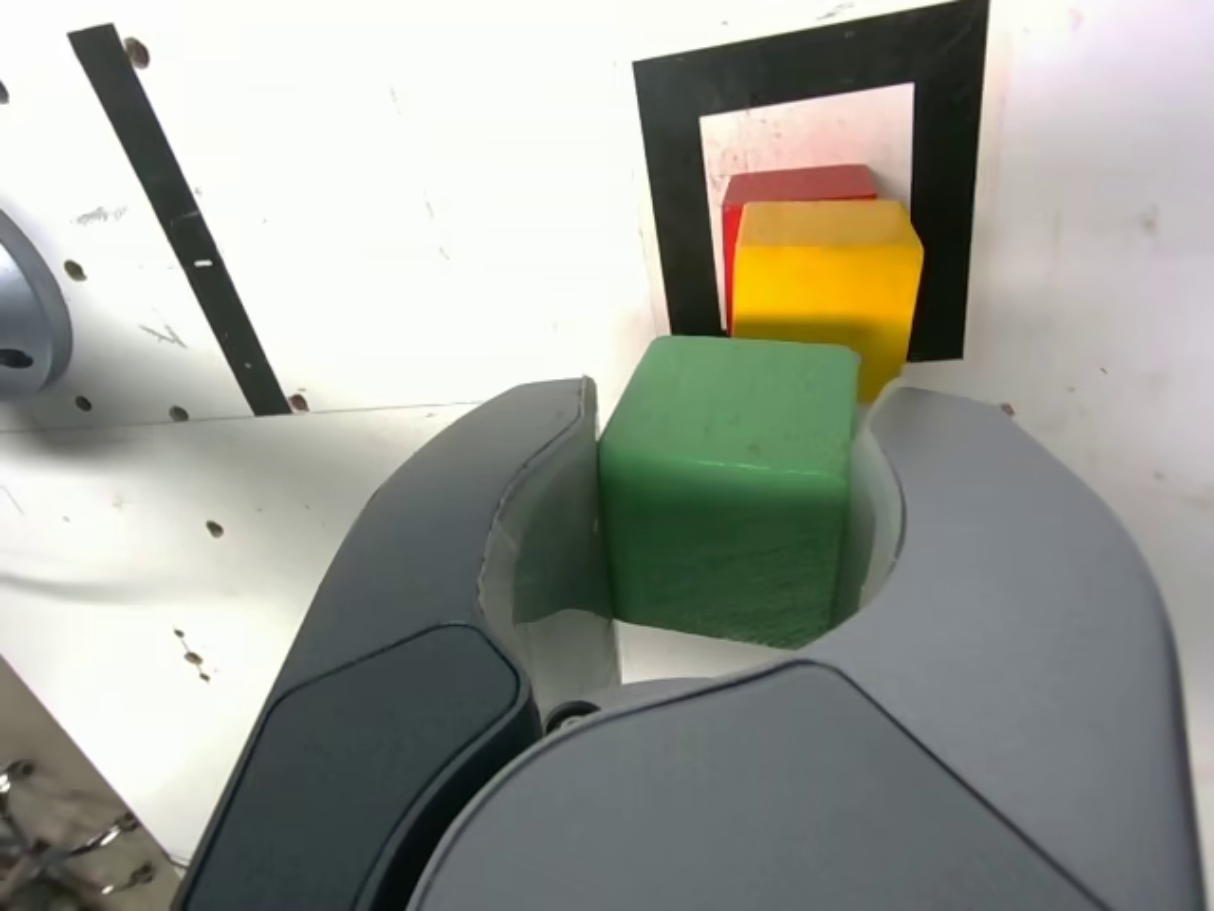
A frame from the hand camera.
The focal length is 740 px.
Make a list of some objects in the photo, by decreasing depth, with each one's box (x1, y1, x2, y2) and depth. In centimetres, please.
- red block: [723, 165, 876, 334], 21.0 cm
- yellow block: [732, 201, 924, 402], 16.0 cm

